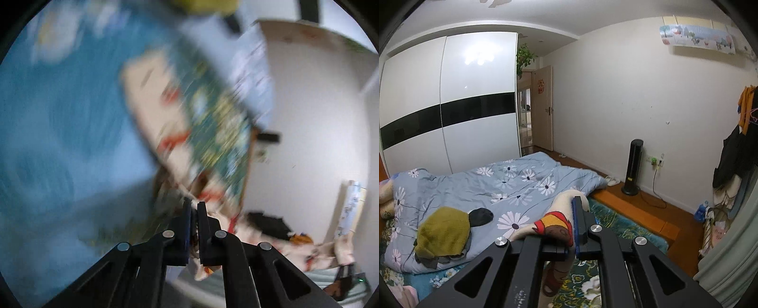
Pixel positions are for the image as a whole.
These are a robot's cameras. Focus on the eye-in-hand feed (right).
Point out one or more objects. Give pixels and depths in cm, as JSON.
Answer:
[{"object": "blue floral duvet", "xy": [485, 180], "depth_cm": 116.7}, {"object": "green floral blanket", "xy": [616, 227], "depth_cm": 73.9}, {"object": "black tower fan", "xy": [634, 166], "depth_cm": 167.1}]

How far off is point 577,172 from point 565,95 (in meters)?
2.063

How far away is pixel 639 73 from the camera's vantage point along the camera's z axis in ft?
4.749

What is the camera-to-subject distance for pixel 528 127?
3.756m

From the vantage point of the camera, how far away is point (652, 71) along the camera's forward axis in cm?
130.8

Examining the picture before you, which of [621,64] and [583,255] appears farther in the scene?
[621,64]

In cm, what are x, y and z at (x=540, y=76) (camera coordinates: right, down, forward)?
(-63.2, -200.7, 301.2)

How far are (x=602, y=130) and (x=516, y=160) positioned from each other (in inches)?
54.00

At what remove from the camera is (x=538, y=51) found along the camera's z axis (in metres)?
2.547

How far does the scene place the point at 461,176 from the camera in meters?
1.212

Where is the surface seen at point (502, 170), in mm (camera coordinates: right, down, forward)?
(-656, 96, 1341)

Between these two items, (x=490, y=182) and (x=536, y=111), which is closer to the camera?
(x=490, y=182)

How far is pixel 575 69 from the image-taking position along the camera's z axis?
7.414 ft

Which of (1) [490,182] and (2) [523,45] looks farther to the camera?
(2) [523,45]

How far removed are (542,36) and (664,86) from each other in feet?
7.208

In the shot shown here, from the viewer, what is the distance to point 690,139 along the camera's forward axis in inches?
46.87

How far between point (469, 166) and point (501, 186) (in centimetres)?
90.4

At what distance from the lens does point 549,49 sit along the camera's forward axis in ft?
8.152
